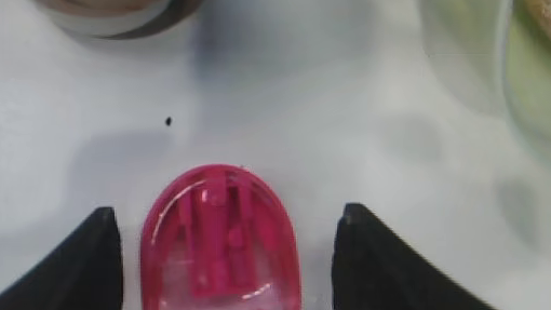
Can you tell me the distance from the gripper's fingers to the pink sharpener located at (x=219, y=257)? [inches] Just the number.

0.4

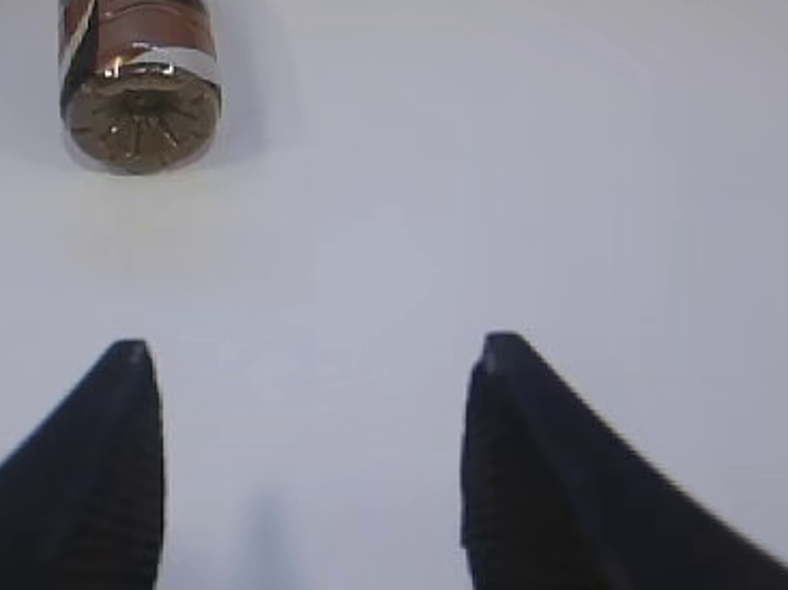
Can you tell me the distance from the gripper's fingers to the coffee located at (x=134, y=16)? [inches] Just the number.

10.7

